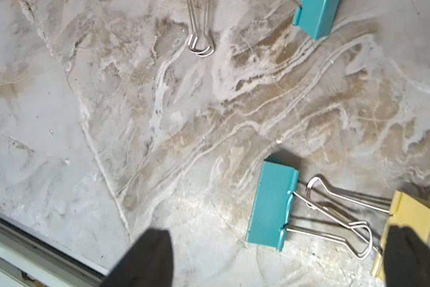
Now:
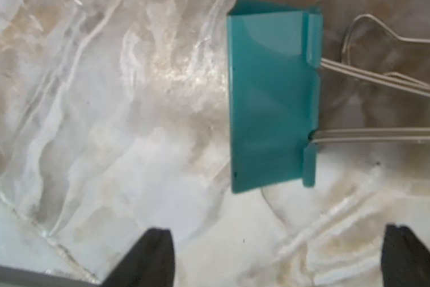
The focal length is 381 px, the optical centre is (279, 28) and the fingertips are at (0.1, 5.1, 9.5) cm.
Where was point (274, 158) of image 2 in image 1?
[265, 231]
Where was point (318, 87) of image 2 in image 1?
[291, 203]
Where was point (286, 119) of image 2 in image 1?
[275, 214]
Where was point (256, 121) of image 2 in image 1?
[262, 211]
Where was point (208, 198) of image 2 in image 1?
[229, 253]
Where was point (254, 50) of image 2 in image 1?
[269, 179]
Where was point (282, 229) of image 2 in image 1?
[261, 282]
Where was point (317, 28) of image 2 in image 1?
[296, 177]
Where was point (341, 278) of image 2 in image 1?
out of view
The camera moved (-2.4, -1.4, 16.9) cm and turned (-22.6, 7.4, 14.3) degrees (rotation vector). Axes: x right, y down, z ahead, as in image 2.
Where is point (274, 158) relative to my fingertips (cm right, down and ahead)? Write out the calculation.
Same point in image 1: (265, 231)
Lens distortion: small, but non-square pixels can throw off triangulation
Depth ≈ 11.1 cm
Right of the camera ≈ -0.2 cm
Down from the camera ≈ 3.5 cm
From the fingertips = (right, down, depth) − fingertips = (-0.2, 3.5, 11.1) − (0.1, 5.1, 9.5) = (-0.3, -1.6, 1.6) cm
Is that point where the fingertips would close? no
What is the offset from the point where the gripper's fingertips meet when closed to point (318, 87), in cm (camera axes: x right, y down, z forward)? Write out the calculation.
Same point in image 1: (291, 203)
Lens distortion: small, but non-square pixels can throw off triangulation
Depth ≈ 10.7 cm
Right of the camera ≈ 1.1 cm
Down from the camera ≈ 1.5 cm
From the fingertips = (right, down, depth) − fingertips = (1.1, 1.5, 10.7) − (0.1, 5.1, 9.5) = (1.0, -3.6, 1.2) cm
Is that point where the fingertips would close? no
